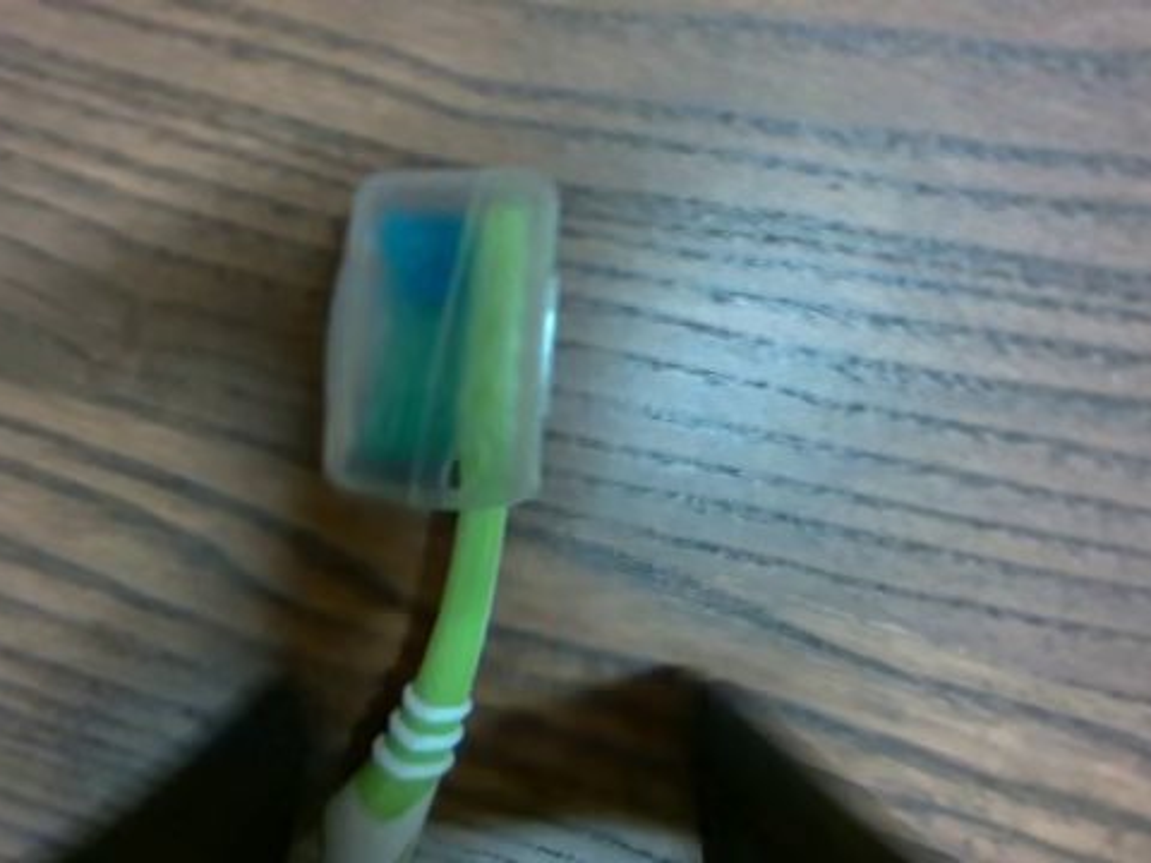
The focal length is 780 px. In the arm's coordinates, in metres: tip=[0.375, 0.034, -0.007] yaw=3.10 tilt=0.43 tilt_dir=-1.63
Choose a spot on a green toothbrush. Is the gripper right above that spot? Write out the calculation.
Green toothbrush: pixel (463, 468)
Where the gripper would land: (494, 703)
Offset right in the picture ≈ -0.003 m
Offset up in the picture ≈ 0.030 m
Picture right, in the arm's axes = (cos(yaw), sin(yaw)) = (cos(3.10), sin(3.10)) = (-0.999, 0.042)
Picture up, in the arm's axes = (-sin(yaw), cos(yaw)) = (-0.042, -0.999)
Move = offset right × picture right + offset up × picture up = -0.003 × (-0.999, 0.042) + 0.030 × (-0.042, -0.999) = (0.002, -0.030) m
Target = tip + move = (0.375, 0.034) + (0.002, -0.030) = (0.377, 0.004) m
Length of the move = √(0.002² + (-0.030)²) = 0.030 m
Lined up (within 0.02 m)? 0.030 ≥ 0.02, so no
